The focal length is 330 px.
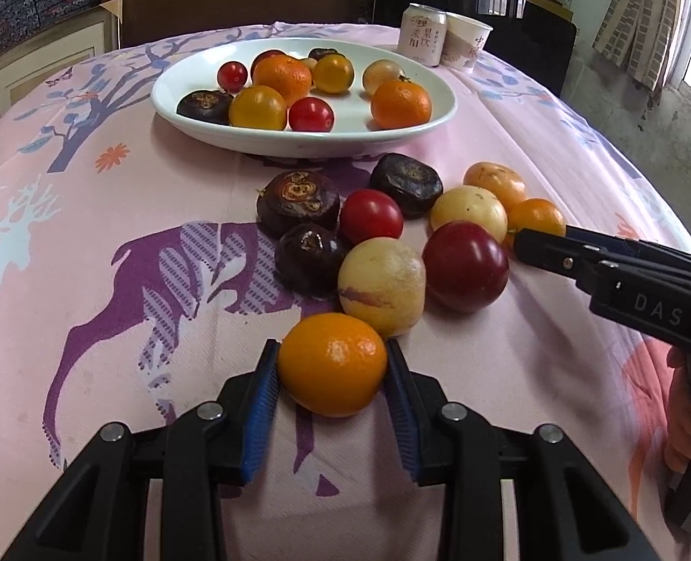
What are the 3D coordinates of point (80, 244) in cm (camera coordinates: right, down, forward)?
(-15.1, -1.9, 14.4)

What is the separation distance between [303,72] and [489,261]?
0.636 ft

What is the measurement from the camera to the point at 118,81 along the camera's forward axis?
277 millimetres

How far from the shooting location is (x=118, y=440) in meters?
0.059

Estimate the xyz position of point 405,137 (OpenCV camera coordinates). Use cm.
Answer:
(3.6, -8.4, 17.9)

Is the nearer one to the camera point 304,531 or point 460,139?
point 304,531

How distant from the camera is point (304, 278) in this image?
0.138 meters

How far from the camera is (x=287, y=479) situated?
100 millimetres

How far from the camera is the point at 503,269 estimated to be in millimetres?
130

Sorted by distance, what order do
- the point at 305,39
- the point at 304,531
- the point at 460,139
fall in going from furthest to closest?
the point at 305,39 > the point at 460,139 > the point at 304,531

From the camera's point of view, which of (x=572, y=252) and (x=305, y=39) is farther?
(x=305, y=39)

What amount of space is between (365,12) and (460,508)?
125.2cm

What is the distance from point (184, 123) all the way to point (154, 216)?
2.29 inches

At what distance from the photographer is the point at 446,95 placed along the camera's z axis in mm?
240

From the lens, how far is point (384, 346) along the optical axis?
0.362 feet

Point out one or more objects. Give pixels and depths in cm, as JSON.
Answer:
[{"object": "small orange", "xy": [332, 364], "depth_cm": 9.8}, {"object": "white plate", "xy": [207, 127], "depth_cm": 15.8}]

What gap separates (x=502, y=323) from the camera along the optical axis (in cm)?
15.0

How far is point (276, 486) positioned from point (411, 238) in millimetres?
135
